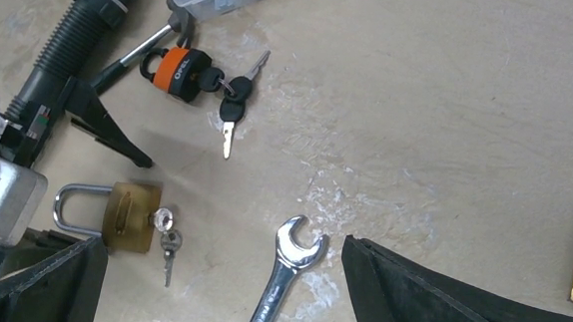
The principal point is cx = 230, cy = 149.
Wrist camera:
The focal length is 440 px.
Q: In the camera frame (x right, y up, z backward), what are the coordinates of the key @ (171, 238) if the origin is placed at the point where the gripper's fingertips meet? Use m.
A: (-0.046, -0.037, -0.208)
